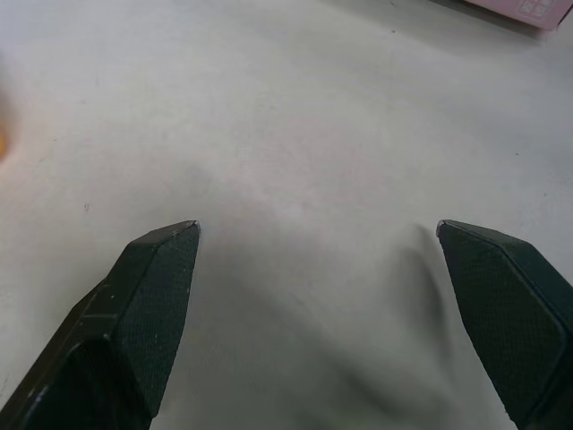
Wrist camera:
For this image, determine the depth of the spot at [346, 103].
Approximately 0.140 metres

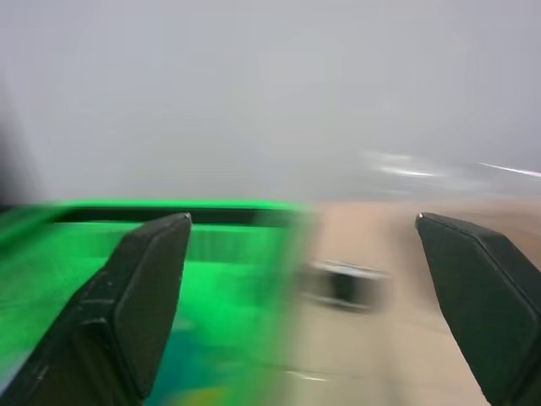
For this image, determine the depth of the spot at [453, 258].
Approximately 0.081 metres

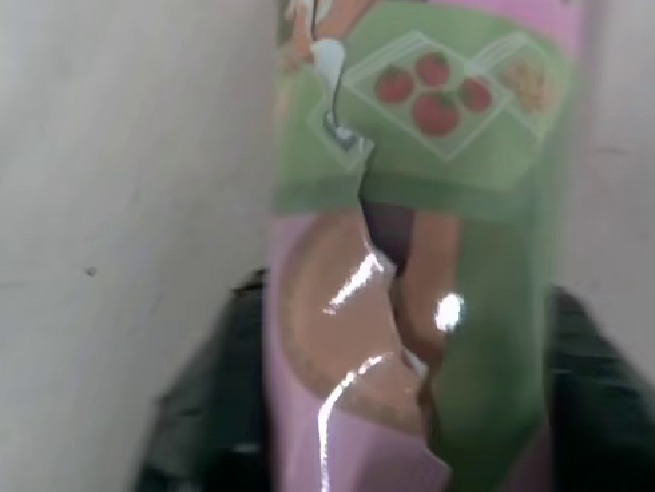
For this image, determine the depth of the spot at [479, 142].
Approximately 0.061 metres

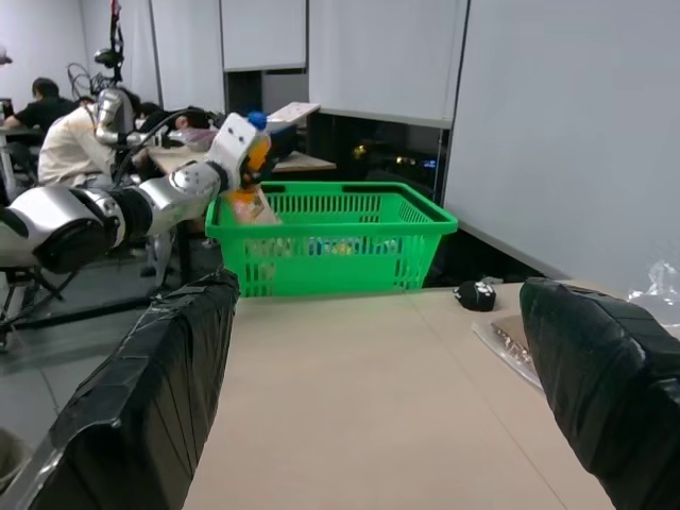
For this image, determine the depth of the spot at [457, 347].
Approximately 0.564 metres

